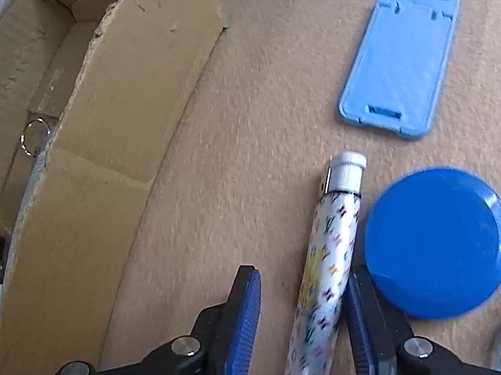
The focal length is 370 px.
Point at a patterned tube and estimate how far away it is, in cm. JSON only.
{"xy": [337, 209], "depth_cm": 11.8}
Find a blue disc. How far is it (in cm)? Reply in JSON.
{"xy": [437, 242], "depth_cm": 10.8}
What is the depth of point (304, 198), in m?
0.139
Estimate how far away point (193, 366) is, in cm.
7.1
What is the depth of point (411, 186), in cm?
11.6
